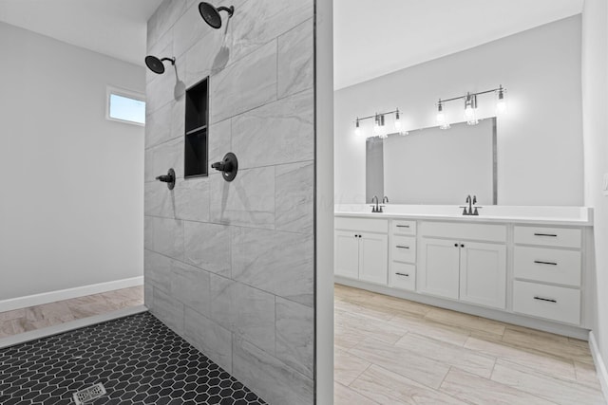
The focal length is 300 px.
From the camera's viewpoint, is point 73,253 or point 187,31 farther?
point 73,253

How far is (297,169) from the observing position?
1.31m

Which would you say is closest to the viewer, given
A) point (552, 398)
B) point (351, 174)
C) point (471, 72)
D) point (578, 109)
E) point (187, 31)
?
point (552, 398)

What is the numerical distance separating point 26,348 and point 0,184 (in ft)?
5.83

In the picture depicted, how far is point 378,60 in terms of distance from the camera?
3523mm

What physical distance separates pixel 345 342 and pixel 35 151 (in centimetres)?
339

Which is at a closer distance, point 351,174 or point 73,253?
point 73,253

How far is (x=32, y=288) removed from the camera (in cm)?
297

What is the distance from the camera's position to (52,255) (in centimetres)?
310

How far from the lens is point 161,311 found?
2.38 meters

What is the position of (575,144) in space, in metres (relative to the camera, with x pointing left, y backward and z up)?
(-2.33, -2.62, 0.50)

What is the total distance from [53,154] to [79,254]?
1076mm

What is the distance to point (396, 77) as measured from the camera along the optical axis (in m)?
3.79

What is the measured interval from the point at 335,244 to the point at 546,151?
227cm

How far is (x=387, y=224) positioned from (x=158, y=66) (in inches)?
99.0

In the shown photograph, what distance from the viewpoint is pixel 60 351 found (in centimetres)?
187

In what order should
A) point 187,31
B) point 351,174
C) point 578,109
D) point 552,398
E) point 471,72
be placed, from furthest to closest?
point 351,174
point 471,72
point 578,109
point 187,31
point 552,398

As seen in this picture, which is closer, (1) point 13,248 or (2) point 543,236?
(2) point 543,236

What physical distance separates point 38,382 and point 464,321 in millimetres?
2885

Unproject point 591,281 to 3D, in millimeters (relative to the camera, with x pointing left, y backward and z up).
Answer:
(-2020, -2143, -554)

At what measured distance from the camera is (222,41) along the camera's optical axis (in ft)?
5.88

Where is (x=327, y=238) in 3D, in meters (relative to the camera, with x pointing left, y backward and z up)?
(-0.10, -1.30, -0.15)

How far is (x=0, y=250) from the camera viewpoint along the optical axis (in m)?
2.81
